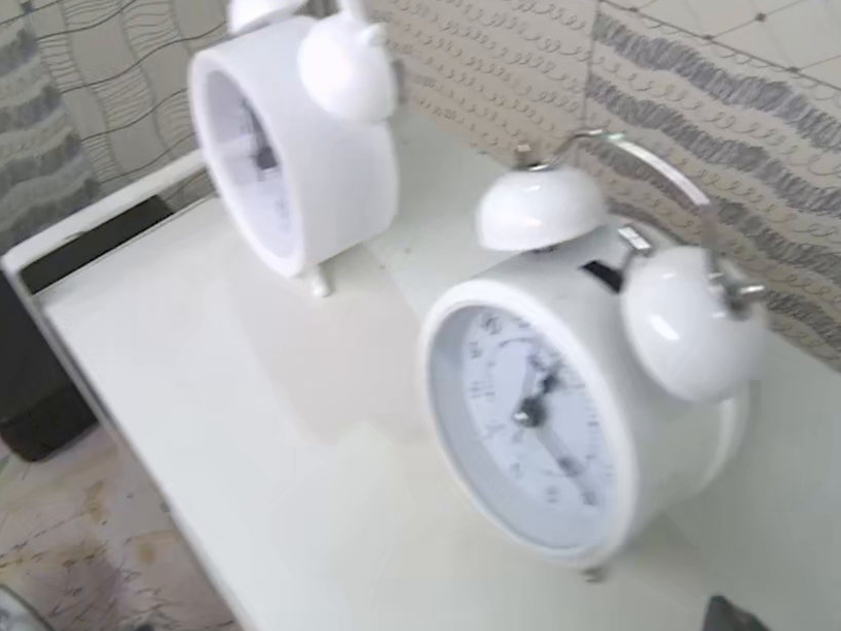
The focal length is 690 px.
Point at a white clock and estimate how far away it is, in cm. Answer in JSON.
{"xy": [550, 317], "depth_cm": 15.9}
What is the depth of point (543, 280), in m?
0.167
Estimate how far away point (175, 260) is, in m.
0.299
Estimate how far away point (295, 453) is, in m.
0.235
